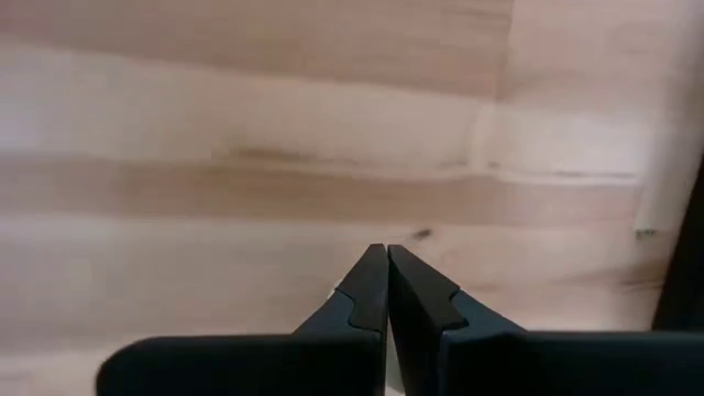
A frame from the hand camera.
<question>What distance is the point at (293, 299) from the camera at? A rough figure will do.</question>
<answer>12 centimeters</answer>
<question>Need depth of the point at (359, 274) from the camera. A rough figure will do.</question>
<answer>8 centimeters</answer>
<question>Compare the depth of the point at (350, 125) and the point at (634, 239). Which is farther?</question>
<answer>the point at (634, 239)</answer>
